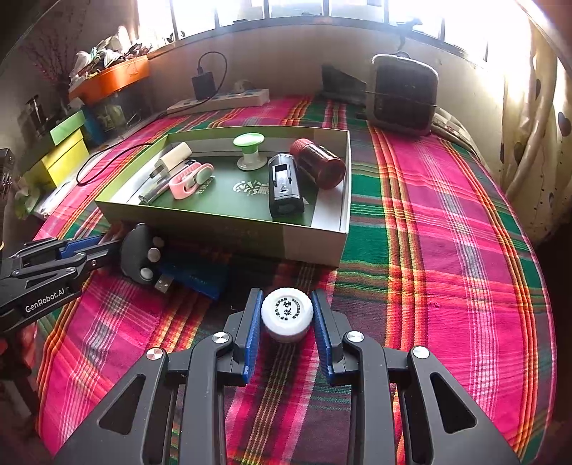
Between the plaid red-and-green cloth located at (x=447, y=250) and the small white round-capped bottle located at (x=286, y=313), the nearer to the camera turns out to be the small white round-capped bottle.
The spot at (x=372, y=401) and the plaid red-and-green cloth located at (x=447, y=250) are sixteen centimetres apart.
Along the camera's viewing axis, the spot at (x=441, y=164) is twenty-four centimetres out.
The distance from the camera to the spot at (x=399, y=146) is twenty-seven centimetres.
